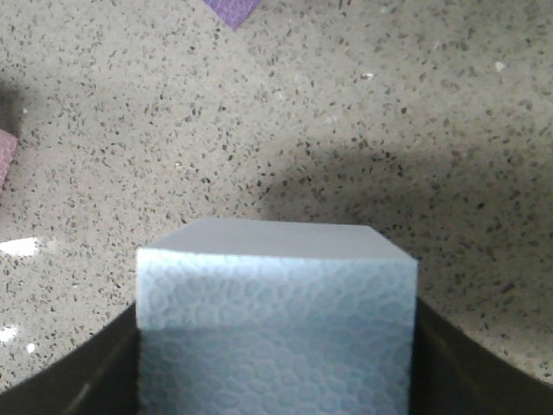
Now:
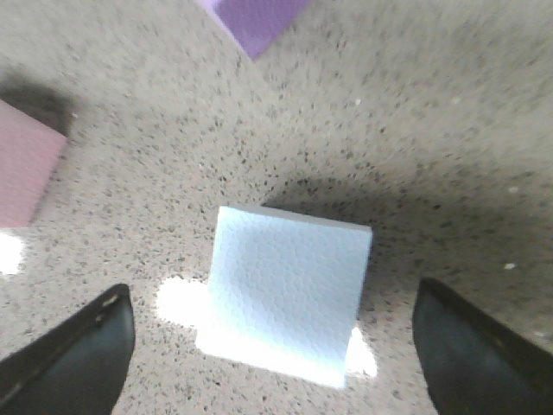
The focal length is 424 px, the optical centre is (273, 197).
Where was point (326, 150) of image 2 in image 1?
[332, 139]
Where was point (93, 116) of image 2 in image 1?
[46, 110]
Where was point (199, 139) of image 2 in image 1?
[173, 133]
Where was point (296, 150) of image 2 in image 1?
[295, 140]
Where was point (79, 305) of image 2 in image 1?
[49, 337]
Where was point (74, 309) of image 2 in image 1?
[44, 341]
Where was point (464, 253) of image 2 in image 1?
[517, 265]
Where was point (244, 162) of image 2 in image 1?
[230, 158]
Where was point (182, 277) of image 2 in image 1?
hidden
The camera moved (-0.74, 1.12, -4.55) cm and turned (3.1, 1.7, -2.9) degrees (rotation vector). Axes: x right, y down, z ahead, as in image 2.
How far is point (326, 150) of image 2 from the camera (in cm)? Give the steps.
Match in image 1: (332, 139)
Lens distortion: small
Without the rotation = (332, 139) rotated by (-3.1, -1.7, 2.9) degrees = (321, 165)
Shift in y = 165 − 150 = 15 px
Pixels from centre = 165 − 197 = -32 px
Depth = (focal length × move down − pixels from centre × move ahead) / shift = (424 × 1.12 − (-32) × (-4.55)) / 15 = (474.88 − 145.6) / 15 = 329.28 / 15 = 22.0 cm
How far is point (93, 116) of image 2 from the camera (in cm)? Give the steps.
Match in image 1: (46, 110)
Lens distortion: small
Without the rotation = (46, 110) rotated by (-3.1, -1.7, 2.9) degrees = (36, 121)
Shift in x = 36 − 93 = -57 px
Pixels from centre = 36 − 273 = -237 px
Depth = (focal length × move right − pixels from centre × move ahead) / shift = (424 × (-0.74) − (-237) × (-4.55)) / (-57) = (-313.76 − 1078.35) / (-57) = -1392.11 / (-57) = 24.4 cm
